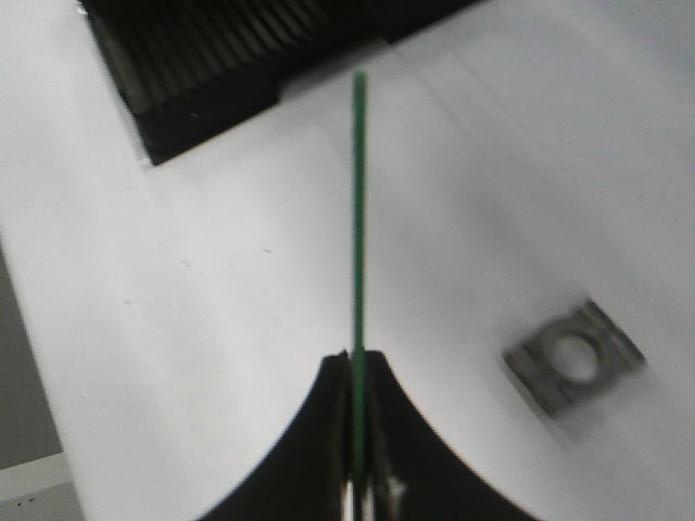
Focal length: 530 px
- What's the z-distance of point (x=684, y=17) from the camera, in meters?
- Depth: 0.353 m.
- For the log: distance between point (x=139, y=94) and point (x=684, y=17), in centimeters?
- I'd say 35.6 cm.
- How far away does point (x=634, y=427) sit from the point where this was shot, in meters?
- Close to 0.251 m.
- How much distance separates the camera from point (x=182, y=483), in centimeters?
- I'd estimate 26.3 cm.
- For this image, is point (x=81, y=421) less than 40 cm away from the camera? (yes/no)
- yes
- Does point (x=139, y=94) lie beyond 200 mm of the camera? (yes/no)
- yes
